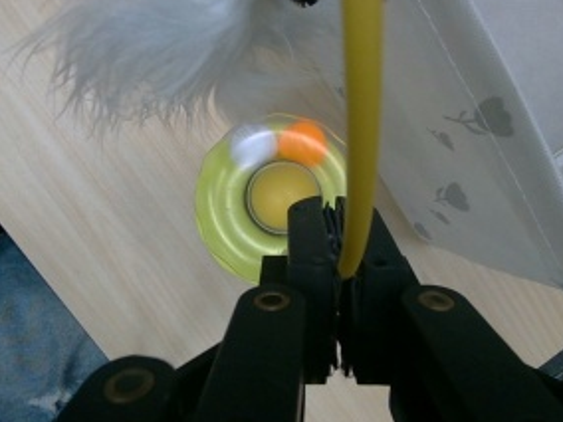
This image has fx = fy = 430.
[request] What depth does the camera see the spot at (395, 82) at (metres)?
[reply] Roughly 0.236 m from the viewpoint.
[request] Distance of the spot at (24, 343) from the lens (metres)?
[reply] I'd say 0.366 m.
[request] What's the distance from my viewpoint to the spot at (96, 331) (metres)?
[reply] Estimated at 0.349 m.
